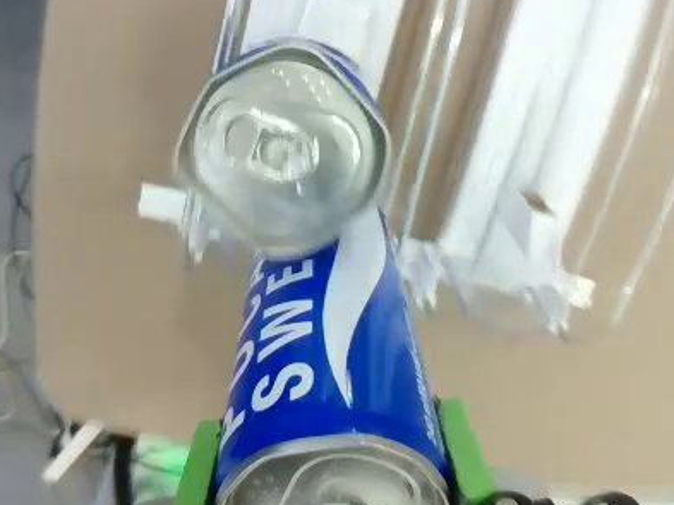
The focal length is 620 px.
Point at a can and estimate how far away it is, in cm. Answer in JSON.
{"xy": [333, 469], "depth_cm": 11.0}
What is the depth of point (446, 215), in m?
0.30
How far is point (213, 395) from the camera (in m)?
0.36
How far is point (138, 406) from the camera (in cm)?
36.4
